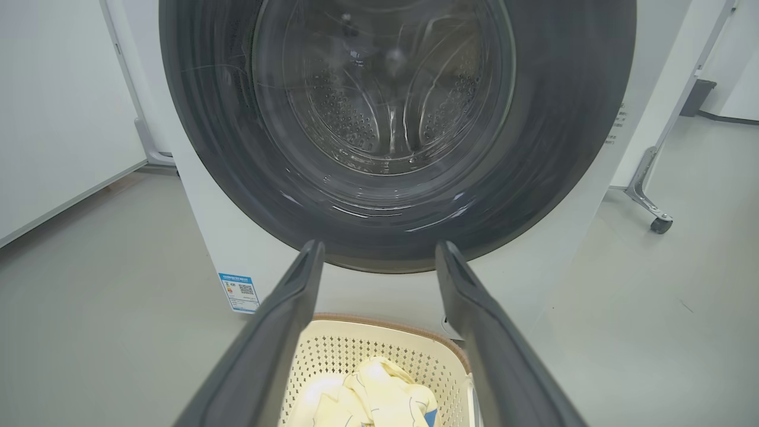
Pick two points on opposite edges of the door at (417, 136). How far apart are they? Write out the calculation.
Real span ~ 45.5 cm
Endpoints: (188, 136), (606, 136)
Span in pixels = 606 - 188 = 418 px
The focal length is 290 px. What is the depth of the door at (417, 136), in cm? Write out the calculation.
Depth = focal length * real span / span in pixels = 290 * 45.5 / 418 = 31.6 cm
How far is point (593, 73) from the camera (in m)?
0.26
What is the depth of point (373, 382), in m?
0.41
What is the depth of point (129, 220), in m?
0.91
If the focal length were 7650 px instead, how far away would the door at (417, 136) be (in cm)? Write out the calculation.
Depth = focal length * real span / span in pixels = 7650 * 45.5 / 418 = 832.7 cm
